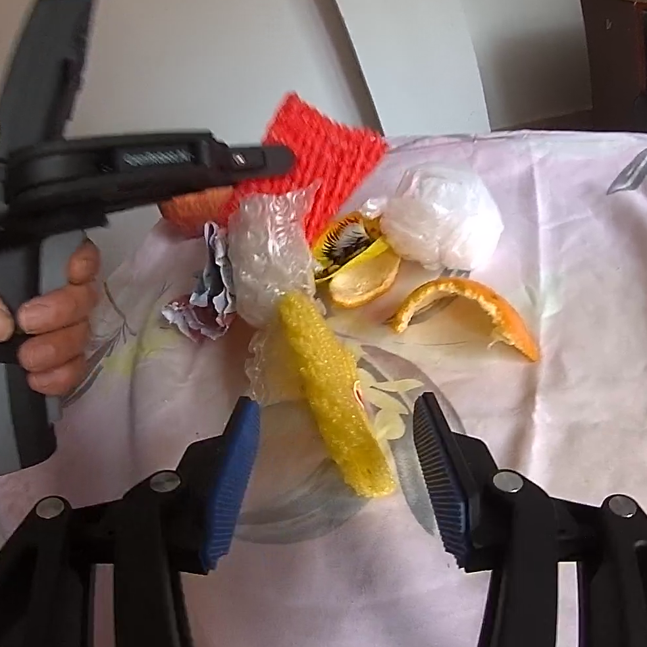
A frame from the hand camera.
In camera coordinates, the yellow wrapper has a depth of 0.151 meters.
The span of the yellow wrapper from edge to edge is 0.018 meters.
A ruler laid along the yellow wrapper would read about 0.088 meters.
